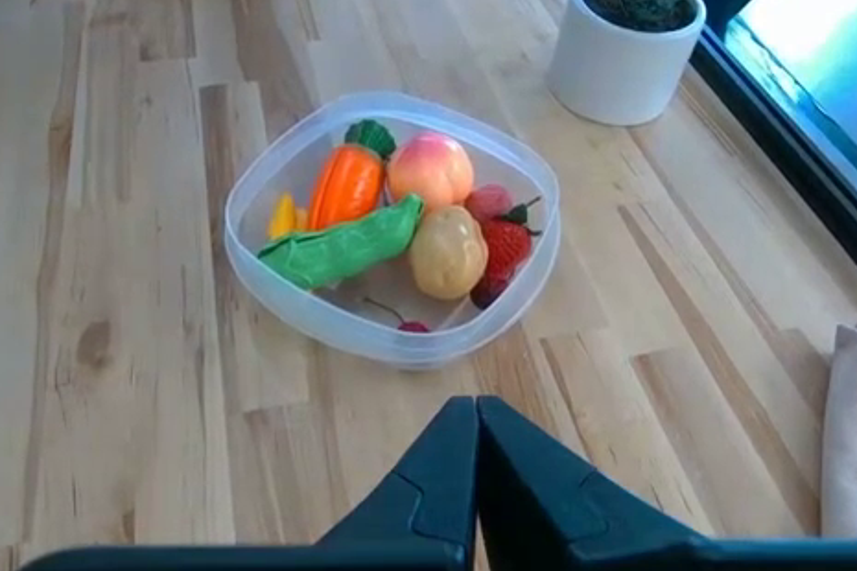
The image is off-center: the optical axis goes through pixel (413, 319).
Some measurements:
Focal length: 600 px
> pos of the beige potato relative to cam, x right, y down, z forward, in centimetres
[1.6, -4.1, 33.8]
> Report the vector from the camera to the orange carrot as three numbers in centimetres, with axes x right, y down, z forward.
[-4.4, -8.4, 35.3]
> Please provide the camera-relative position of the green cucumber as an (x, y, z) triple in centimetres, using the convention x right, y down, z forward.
[-4.4, -4.1, 33.7]
